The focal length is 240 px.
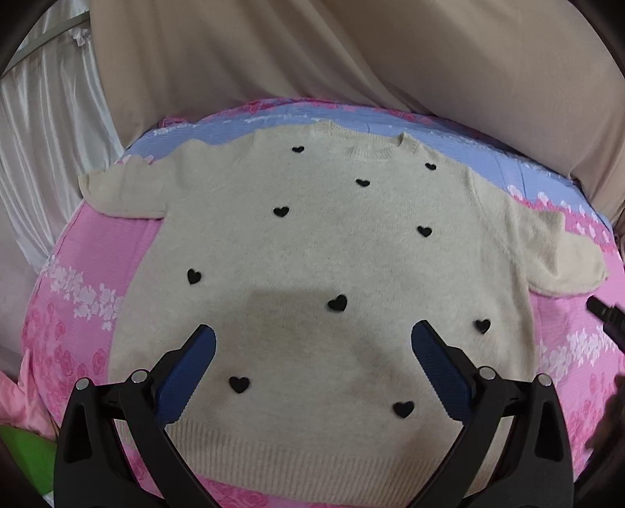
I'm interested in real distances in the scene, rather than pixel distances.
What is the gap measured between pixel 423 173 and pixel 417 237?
0.409 feet

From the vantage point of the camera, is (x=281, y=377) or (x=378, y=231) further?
(x=378, y=231)

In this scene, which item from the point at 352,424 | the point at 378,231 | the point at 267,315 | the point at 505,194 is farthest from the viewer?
the point at 505,194

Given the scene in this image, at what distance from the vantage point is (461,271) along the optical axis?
0.230 meters

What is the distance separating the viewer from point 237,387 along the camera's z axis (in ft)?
0.590

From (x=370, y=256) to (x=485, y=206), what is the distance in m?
0.210

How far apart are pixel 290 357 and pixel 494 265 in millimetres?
253

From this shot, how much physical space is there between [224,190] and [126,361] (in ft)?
0.811

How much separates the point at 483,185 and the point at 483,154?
0.410ft

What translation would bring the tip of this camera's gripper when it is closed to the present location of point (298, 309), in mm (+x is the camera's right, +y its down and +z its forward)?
(-13, 16, 86)

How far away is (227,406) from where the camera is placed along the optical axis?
0.559ft

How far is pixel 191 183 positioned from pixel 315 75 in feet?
1.183

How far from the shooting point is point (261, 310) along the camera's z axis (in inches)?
8.52

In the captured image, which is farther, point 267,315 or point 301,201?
point 301,201

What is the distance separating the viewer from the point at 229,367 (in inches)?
7.46

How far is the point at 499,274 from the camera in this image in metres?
0.223

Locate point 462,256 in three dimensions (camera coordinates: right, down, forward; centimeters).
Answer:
(17.3, 0.2, 23.9)

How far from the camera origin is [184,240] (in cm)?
25.6

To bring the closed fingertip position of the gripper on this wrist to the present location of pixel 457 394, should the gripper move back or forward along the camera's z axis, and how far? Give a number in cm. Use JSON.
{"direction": "back", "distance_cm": 6.9}

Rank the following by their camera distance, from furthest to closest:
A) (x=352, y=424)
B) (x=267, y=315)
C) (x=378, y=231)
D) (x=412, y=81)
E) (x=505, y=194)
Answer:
(x=412, y=81) > (x=505, y=194) > (x=378, y=231) > (x=267, y=315) > (x=352, y=424)

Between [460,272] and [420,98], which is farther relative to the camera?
[420,98]

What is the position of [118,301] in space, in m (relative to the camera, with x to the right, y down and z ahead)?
(-0.262, 0.062, 0.240)

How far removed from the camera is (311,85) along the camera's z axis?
457mm

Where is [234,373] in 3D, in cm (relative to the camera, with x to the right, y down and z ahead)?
(-7.0, 10.5, 18.7)

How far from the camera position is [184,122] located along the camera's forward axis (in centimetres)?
50.8

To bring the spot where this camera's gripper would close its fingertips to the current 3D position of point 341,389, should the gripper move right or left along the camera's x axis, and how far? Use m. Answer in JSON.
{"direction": "right", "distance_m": 0.024}

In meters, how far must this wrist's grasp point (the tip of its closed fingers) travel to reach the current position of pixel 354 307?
0.095
